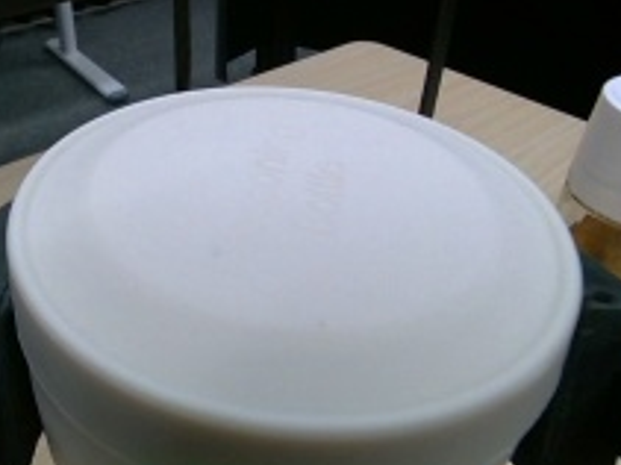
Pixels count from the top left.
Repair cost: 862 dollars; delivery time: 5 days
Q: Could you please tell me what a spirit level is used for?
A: A spirit level is used to check whether a surface is perfectly horizontal or vertical.
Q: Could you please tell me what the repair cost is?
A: The repair cost is 862 dollars.
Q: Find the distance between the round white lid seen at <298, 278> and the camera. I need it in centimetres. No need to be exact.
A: 7
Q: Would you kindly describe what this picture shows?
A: The picture is a close-up of a large white container with its lid on, with a table, part of another capped container and a dark background behind it.
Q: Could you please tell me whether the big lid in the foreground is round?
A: Yes, the big lid in the foreground is round.
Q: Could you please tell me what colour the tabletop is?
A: The tabletop is light beige.
